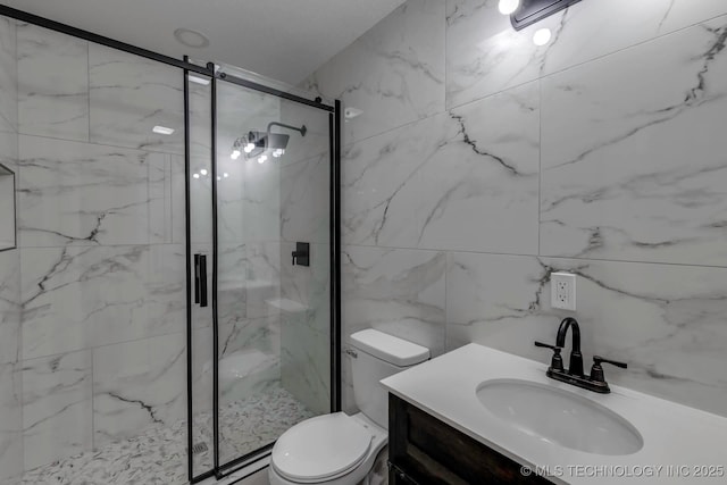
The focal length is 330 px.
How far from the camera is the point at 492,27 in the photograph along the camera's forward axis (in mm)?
1272

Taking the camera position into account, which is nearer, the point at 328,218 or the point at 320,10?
the point at 320,10

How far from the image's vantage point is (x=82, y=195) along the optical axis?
6.12 feet

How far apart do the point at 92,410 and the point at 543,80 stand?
9.22ft

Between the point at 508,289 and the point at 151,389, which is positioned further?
the point at 151,389

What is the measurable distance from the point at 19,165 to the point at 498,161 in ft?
7.67

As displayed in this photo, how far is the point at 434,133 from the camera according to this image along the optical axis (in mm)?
1484

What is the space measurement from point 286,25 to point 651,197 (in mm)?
1831

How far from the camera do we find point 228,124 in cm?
168

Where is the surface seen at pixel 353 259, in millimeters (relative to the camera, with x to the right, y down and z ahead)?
(-58, 103, 1964)

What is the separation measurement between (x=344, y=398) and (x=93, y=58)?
249cm

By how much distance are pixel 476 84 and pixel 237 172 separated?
1251 millimetres

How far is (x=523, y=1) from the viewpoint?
1.17 meters

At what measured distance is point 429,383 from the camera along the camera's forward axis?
3.39 ft

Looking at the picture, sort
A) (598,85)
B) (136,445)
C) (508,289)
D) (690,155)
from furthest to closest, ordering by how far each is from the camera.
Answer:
(136,445)
(508,289)
(598,85)
(690,155)

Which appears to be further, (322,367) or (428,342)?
(322,367)

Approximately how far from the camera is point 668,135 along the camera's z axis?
35.1 inches

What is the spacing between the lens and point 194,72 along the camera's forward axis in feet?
4.97

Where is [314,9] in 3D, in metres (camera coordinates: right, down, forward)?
(-0.25, -1.18, 1.66)

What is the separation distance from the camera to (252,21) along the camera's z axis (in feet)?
5.69

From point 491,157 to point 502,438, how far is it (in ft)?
3.16

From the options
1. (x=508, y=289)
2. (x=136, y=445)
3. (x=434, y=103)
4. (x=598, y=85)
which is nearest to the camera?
(x=598, y=85)

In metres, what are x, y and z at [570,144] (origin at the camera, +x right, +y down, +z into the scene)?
(0.68, -0.32, 1.07)
